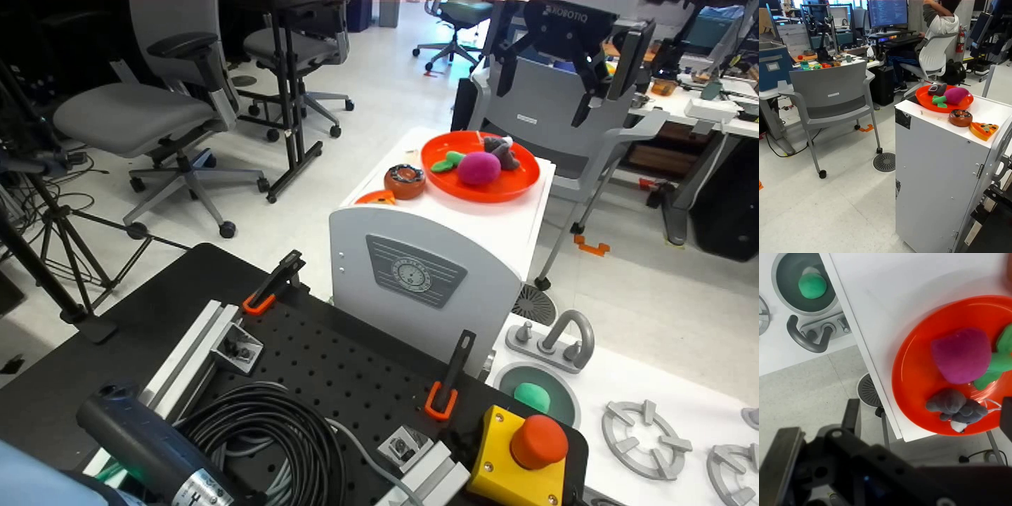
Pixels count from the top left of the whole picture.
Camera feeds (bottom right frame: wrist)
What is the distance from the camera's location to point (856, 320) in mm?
274

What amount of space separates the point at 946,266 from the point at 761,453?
162.4 centimetres

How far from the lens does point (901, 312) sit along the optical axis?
0.28 m

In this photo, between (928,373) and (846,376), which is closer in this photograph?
(928,373)

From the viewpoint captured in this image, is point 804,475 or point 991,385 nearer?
point 804,475

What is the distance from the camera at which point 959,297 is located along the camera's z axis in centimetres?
27.3

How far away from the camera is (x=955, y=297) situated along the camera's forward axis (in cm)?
27.3

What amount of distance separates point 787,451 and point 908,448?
4.818 ft

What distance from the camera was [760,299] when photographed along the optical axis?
0.62m

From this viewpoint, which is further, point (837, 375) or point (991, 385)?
point (837, 375)

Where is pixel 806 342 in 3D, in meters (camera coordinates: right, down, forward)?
(-0.157, -0.073, 0.510)

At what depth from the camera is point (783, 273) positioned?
0.60 metres

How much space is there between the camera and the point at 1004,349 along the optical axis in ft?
0.95

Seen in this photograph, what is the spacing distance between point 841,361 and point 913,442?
639mm

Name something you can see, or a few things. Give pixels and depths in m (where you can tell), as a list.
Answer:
- grey plush (948, 403): 0.297 m
- faucet (815, 337)
- magenta ball (963, 355): 0.254 m
- green plush toy (812, 285): 0.566 m
- grey round sink (789, 286): 0.617 m

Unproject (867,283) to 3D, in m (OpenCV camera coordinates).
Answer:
(-0.018, -0.096, 0.257)

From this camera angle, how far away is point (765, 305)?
0.63 meters
